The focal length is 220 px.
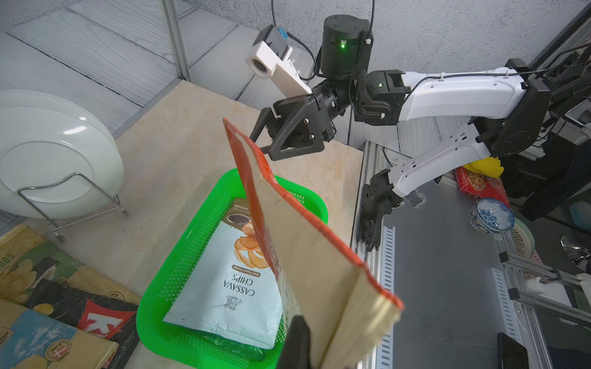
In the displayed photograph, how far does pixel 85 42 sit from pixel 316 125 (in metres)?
0.586

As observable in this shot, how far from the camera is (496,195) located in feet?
2.492

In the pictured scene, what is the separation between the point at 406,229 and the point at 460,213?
0.251m

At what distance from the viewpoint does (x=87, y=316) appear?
38.3 cm

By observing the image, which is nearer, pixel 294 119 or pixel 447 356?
pixel 294 119

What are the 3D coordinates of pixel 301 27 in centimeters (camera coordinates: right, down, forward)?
(2.2, -42.5, 65.5)

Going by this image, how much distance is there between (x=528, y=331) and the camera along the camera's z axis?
531mm

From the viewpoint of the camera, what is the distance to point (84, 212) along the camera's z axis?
1.487 ft

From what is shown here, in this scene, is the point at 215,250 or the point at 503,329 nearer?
the point at 215,250

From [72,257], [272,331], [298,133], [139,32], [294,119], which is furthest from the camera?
[139,32]

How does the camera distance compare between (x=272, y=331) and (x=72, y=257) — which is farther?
(x=72, y=257)

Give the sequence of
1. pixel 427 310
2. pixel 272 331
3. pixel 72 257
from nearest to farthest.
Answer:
pixel 272 331 < pixel 72 257 < pixel 427 310

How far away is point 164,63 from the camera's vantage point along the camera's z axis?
749 millimetres

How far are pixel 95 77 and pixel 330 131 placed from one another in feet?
1.991

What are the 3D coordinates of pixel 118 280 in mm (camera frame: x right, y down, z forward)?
(-353, 181, 440)

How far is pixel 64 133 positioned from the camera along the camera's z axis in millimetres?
399

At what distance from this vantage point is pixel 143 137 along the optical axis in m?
0.636

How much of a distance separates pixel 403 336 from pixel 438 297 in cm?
15.1

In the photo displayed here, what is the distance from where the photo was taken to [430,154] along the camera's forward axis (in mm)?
482

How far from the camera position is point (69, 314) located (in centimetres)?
37.8

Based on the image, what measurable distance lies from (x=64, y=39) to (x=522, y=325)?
1.278 metres

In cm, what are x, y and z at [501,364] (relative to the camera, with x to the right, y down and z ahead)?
(49.8, 40.5, 46.7)

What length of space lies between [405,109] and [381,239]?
1.216ft
